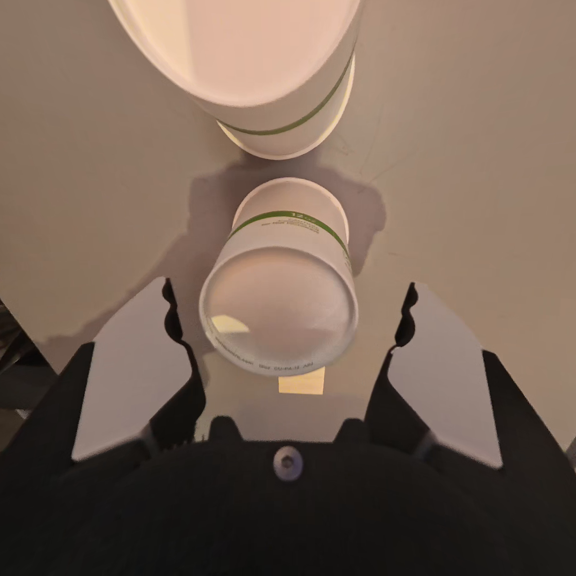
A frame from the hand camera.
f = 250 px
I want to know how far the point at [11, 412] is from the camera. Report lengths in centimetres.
Approximately 157.4 centimetres.

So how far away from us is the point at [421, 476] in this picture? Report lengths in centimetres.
Roughly 4.7 centimetres.

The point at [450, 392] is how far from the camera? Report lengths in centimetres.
Roughly 6.7 centimetres from the viewpoint.

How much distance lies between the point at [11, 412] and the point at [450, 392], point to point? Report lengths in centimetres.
~245.4 centimetres

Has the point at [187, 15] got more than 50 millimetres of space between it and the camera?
Yep.

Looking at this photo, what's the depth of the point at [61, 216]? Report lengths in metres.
The depth is 0.197 metres.

